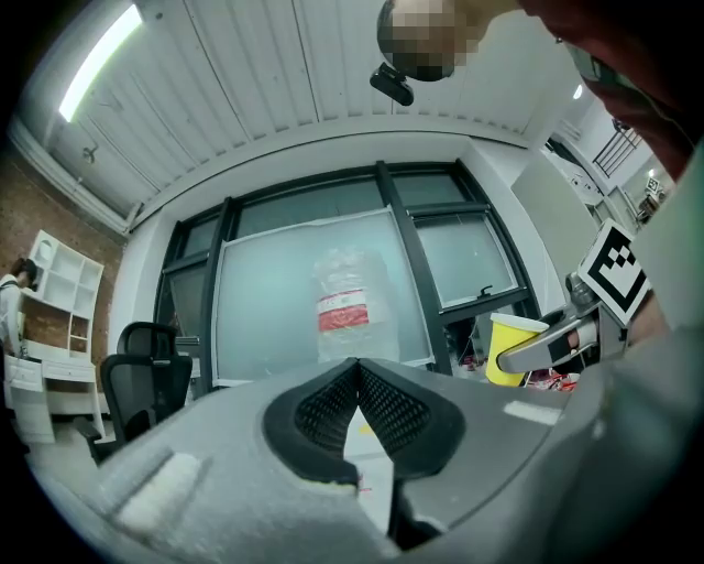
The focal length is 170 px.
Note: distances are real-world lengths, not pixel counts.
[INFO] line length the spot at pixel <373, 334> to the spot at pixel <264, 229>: 150.6 centimeters
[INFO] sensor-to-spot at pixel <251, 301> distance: 113.2 centimeters
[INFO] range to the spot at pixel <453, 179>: 152.6 centimeters
